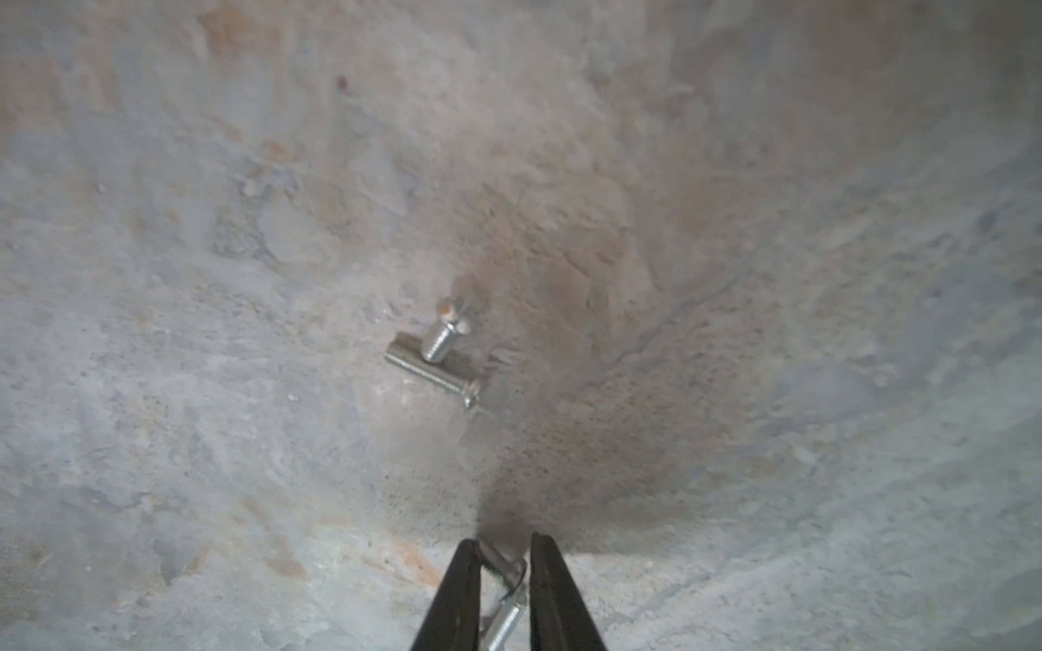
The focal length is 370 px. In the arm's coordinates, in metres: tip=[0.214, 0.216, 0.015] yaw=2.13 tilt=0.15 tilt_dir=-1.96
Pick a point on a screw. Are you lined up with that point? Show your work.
Screw: pixel (399, 353)
Going straight down, the gripper lands at: (509, 535)
Gap right in the image ≈ -0.025 m
Gap up in the image ≈ 0.051 m
Image right, in the arm's axes = (cos(yaw), sin(yaw)) = (cos(2.13), sin(2.13)) = (-0.531, 0.848)
Image up, in the arm's axes = (-sin(yaw), cos(yaw)) = (-0.848, -0.531)
Move = gap right * image right + gap up * image up = -0.025 * (-0.531, 0.848) + 0.051 * (-0.848, -0.531) = (-0.030, -0.048) m
Goal = tip + move = (0.214, 0.216) + (-0.030, -0.048) = (0.184, 0.168) m
Length of the move = sqrt((-0.030)^2 + (-0.048)^2) = 0.057 m
Lined up (within 0.02 m)? 0.057 >= 0.02, so no
